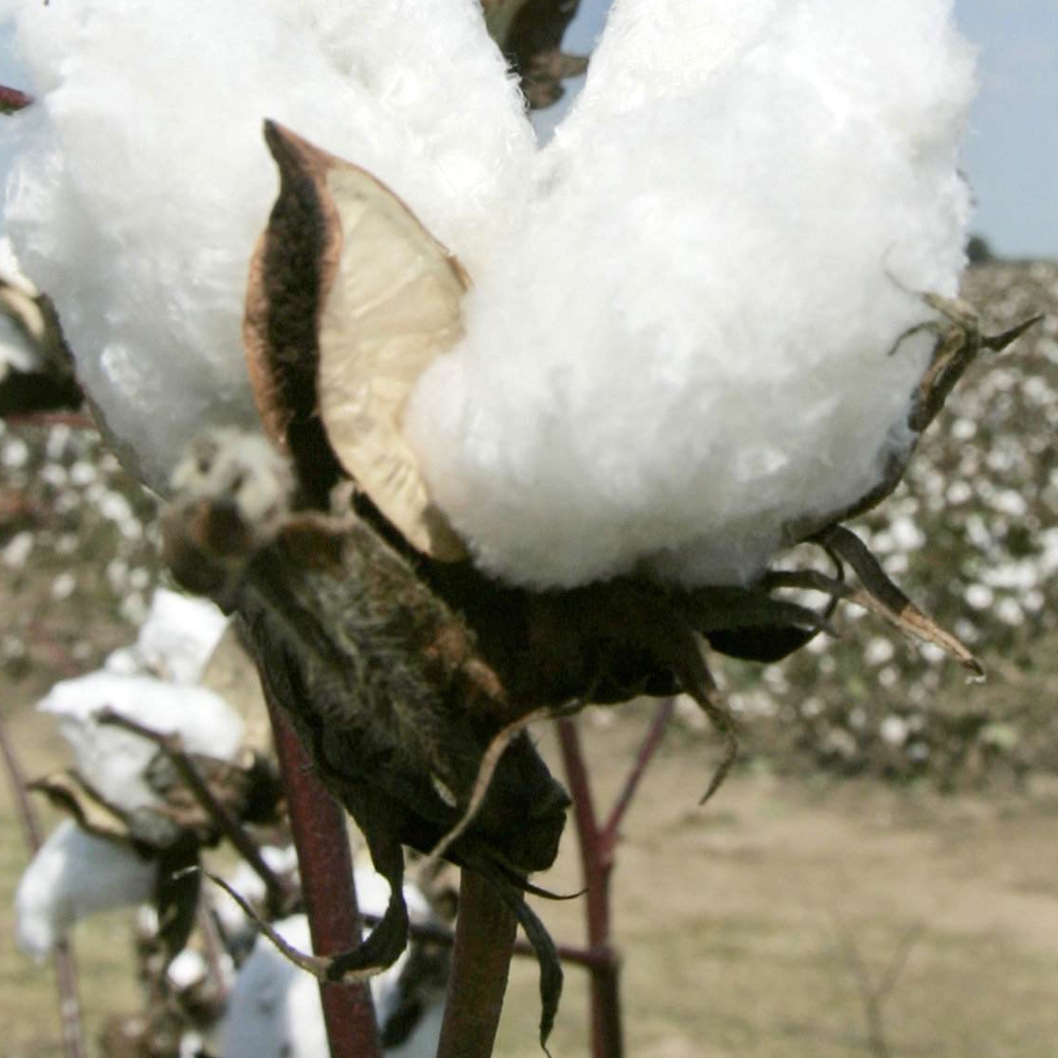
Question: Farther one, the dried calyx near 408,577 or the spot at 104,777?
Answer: The spot at 104,777.

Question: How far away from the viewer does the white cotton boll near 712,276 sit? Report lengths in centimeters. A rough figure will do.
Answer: Roughly 25 cm.

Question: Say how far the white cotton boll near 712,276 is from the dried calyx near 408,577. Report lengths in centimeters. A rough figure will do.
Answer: Roughly 4 cm.

